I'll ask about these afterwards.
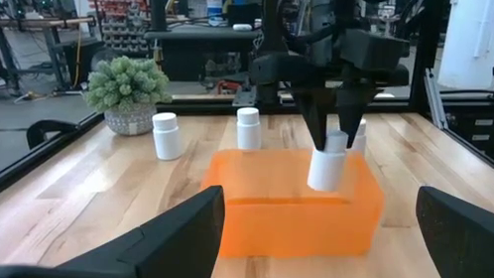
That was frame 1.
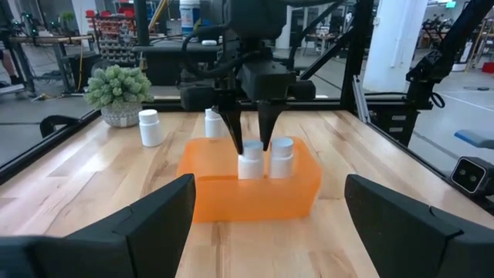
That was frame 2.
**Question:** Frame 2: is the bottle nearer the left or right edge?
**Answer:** left

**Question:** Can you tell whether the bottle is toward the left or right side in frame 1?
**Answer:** left

